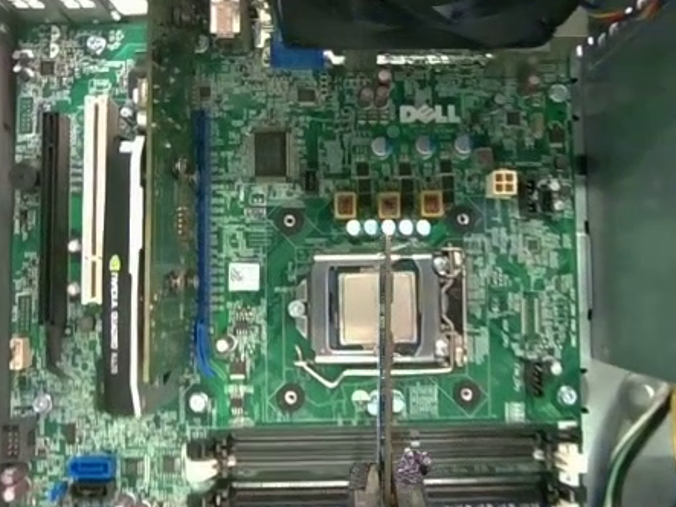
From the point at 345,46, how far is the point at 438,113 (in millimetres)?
68

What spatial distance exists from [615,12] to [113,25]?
0.685ft

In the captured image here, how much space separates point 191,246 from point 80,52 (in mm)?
106

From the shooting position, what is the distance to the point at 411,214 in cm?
26.0

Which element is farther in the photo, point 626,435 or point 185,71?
point 626,435

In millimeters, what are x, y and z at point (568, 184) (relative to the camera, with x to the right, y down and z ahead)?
(101, -31, 264)

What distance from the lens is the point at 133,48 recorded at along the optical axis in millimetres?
266

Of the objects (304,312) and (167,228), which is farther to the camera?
(304,312)

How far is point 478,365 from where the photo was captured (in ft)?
0.852

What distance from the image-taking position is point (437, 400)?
10.19 inches

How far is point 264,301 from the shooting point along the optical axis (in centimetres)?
26.1

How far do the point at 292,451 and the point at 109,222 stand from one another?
12.4 centimetres

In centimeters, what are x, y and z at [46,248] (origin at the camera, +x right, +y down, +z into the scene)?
(-12.1, -0.2, 25.1)

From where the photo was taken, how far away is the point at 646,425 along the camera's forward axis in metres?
0.248

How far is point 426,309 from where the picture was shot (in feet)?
0.838

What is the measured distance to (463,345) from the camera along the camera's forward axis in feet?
0.844

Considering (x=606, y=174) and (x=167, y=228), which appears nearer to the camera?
(x=167, y=228)

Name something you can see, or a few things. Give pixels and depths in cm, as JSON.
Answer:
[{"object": "motherboard", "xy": [319, 174], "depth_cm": 26.4}]
